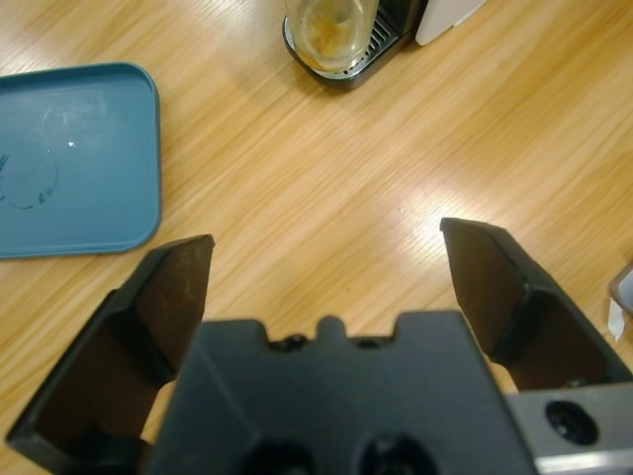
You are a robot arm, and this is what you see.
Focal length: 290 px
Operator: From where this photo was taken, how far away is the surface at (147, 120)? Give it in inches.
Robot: Depth: 10.4 inches.
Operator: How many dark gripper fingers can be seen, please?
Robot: Two gripper fingers
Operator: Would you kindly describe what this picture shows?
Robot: A dark robot gripper is held open above a light wooden table, with a blue tray on the left and a clear container with brownish contents on a dark slotted base at the top.
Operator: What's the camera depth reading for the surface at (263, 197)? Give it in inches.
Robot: It's about 10.3 inches away.
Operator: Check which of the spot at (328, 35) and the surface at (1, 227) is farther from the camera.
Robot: The farther one is the surface at (1, 227).
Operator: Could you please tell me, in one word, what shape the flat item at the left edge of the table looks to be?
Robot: Rectangular
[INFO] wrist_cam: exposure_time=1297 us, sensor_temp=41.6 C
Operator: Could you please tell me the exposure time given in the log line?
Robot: The exposure time is 1297 us.
